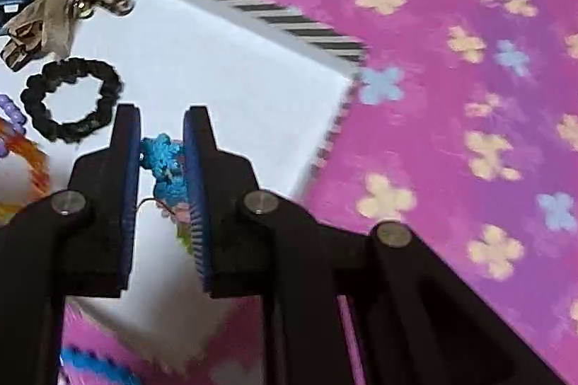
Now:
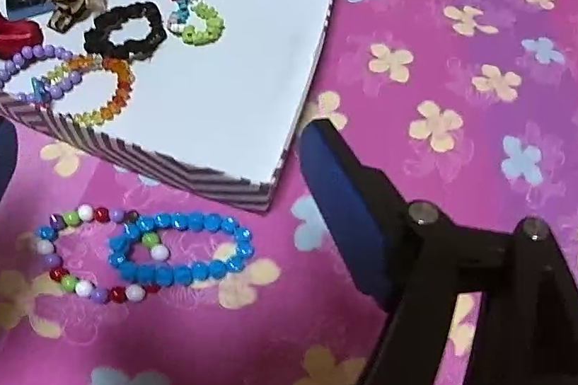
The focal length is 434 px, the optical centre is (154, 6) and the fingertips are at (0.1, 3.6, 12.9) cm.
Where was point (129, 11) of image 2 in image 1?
[88, 66]
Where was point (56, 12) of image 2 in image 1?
[10, 43]
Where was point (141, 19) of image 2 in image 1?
[98, 79]
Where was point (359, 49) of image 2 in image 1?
[354, 177]
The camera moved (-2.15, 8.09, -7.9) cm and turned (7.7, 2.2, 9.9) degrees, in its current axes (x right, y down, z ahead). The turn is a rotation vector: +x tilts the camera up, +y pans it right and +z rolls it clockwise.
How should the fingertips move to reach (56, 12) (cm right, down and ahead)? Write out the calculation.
Same point in image 1: (10, 43)
Lens distortion: small
With the camera's turn undone = (10, 43) rotated by (-7.7, -2.2, -9.9) degrees = (1, 130)
Parallax in y = 130 - 12 = 118 px
Pixels from centre = 130 - 6 = 124 px
Depth = (focal length * move down - pixels from centre * move ahead) / parallax = (434 * 8.09 - 124 * (-7.9)) / 118 = (3511.06 - (-979.6)) / 118 = 4490.66 / 118 = 38.1 cm
Right of the camera ~ -8.8 cm
Down from the camera ~ 0.5 cm
From the fingertips = (right, down, depth) - fingertips = (-8.8, 0.5, 38.1) - (0.1, 3.6, 12.9) = (-8.9, -3.1, 25.2) cm
Between the fingers? no
